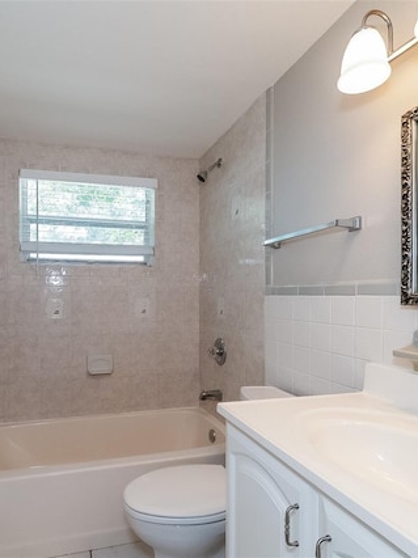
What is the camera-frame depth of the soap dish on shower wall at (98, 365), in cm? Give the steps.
Opposite edges: (86, 365), (113, 365)
Physical size across the view ≈ 19.2 cm
Size in pixels = 113 - 86 = 27 px
Focal length ≈ 350 px
Distance = focal length · physical size / size in pixels = 350 · 19.2 / 27 = 248.9 cm
